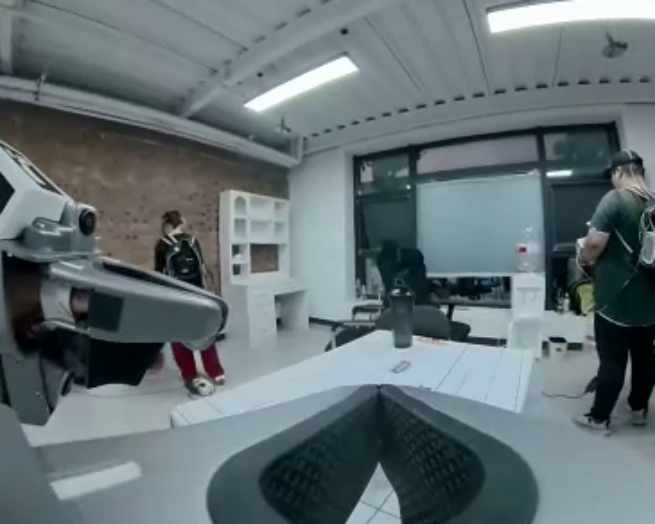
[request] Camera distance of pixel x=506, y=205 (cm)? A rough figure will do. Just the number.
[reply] 273
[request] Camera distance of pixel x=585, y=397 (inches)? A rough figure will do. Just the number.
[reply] 51
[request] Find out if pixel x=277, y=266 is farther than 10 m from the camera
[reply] no
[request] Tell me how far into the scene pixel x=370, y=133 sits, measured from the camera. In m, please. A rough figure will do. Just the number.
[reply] 3.38
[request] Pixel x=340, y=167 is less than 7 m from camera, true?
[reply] yes
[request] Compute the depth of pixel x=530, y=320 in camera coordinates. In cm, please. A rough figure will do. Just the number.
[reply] 205
